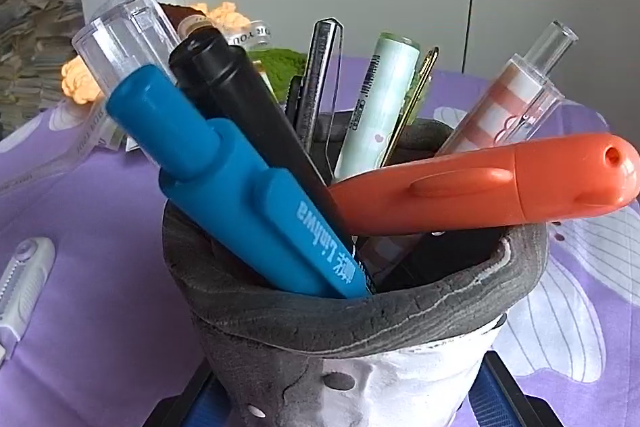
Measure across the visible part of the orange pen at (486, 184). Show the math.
True size: about 1.2 cm
Endpoints: (482, 149), (491, 227)
Apparent size = sqrt((491 - 482)^2 + (227 - 149)^2) = 79 px
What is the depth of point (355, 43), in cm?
61.8
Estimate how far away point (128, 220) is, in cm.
22.1
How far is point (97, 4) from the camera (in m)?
0.624
